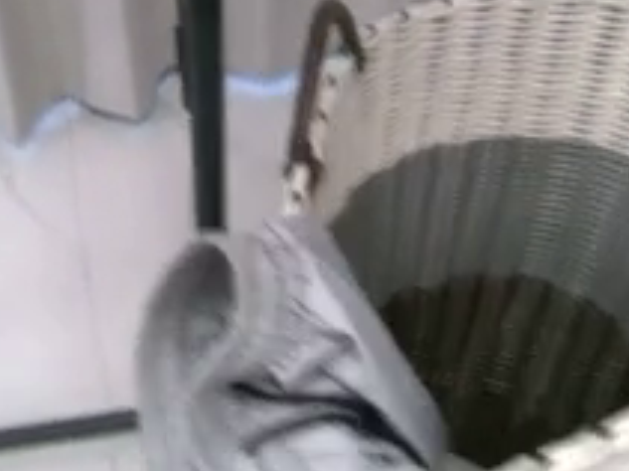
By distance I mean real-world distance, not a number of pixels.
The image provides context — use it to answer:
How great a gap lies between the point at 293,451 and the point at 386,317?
468mm

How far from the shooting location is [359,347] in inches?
18.24

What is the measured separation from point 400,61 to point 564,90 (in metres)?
0.182

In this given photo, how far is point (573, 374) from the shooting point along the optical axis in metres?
0.982

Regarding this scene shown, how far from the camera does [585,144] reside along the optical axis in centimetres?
88.3

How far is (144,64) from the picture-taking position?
132.3cm

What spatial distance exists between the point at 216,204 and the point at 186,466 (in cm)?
29.1

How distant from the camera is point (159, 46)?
4.389 feet

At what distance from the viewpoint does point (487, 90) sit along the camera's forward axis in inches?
32.63

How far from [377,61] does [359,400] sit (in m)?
0.316

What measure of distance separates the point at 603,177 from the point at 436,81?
200 millimetres

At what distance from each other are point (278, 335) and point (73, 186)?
34.96 inches

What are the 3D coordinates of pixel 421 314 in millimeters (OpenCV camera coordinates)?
(99, 73, 953)

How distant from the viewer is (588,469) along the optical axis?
48.0 cm

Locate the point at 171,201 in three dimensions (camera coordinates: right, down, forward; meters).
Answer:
(-0.189, -0.046, 1.263)

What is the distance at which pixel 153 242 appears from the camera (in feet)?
3.957

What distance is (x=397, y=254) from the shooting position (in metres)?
0.894

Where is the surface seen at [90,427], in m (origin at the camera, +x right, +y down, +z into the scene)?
(-0.230, 0.196, 0.996)
